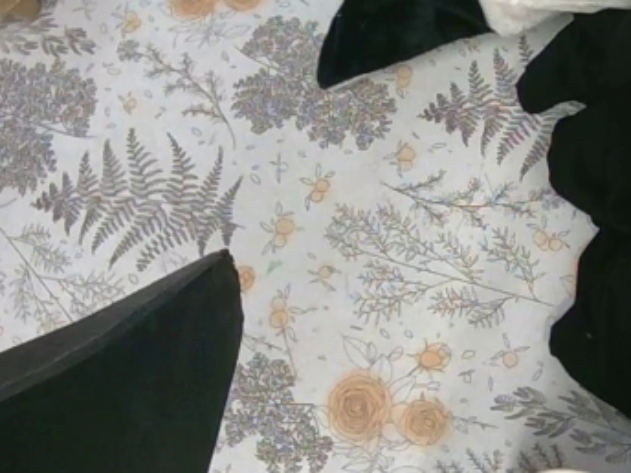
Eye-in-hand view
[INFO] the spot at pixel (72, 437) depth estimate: 9.6 cm
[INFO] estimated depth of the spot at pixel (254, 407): 52.4 cm
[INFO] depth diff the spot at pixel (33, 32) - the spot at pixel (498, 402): 17.6 cm
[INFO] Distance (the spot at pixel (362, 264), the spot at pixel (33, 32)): 32.8 cm
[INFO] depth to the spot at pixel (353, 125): 54.4 cm
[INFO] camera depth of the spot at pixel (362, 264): 52.1 cm
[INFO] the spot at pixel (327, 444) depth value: 50.4 cm
